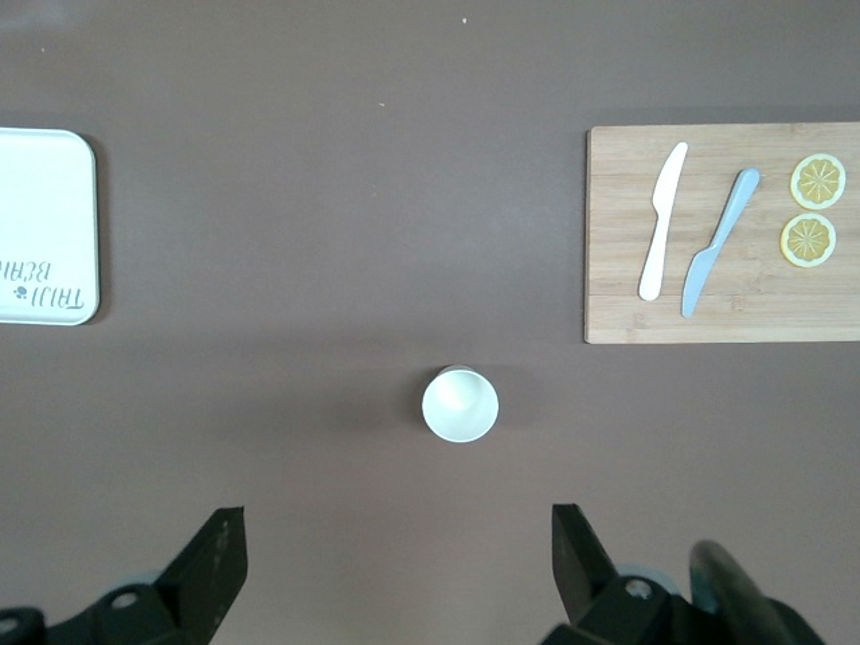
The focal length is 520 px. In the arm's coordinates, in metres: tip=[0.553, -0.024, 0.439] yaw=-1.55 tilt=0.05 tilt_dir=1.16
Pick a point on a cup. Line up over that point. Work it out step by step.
Cup: pixel (461, 402)
Spot straight below the gripper: (436, 338)
Gap right in the image ≈ 0.028 m
Gap up in the image ≈ -0.074 m
Image right, in the arm's axes = (cos(yaw), sin(yaw)) = (cos(-1.55), sin(-1.55)) = (0.021, -1.000)
Image up, in the arm's axes = (-sin(yaw), cos(yaw)) = (1.000, 0.021)
Move = gap right · image right + gap up · image up = 0.028 · (0.021, -1.000) + (-0.074) · (1.000, 0.021) = (-0.073, -0.030) m
Target = tip + move = (0.553, -0.024) + (-0.073, -0.030) = (0.480, -0.054) m
Distance to move = √((-0.073)² + (-0.030)²) = 0.079 m
Lined up already (within 0.02 m)? 0.079 ≥ 0.02, so no
